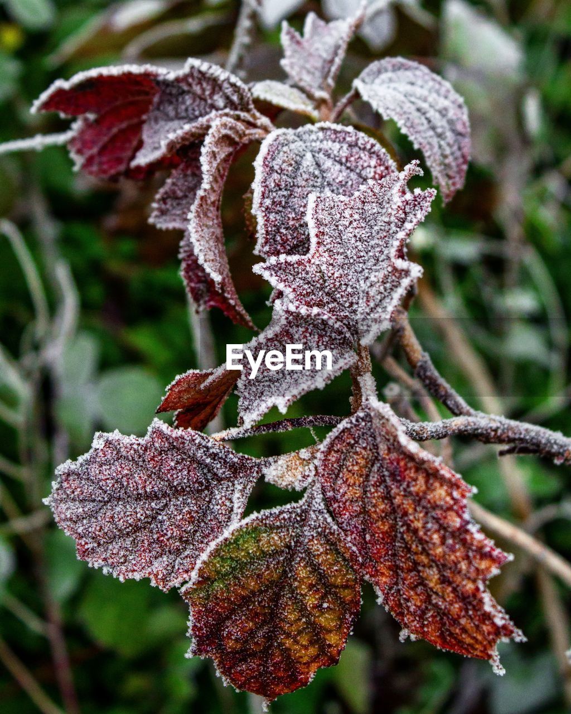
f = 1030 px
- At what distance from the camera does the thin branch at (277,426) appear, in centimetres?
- It's 22 centimetres away.
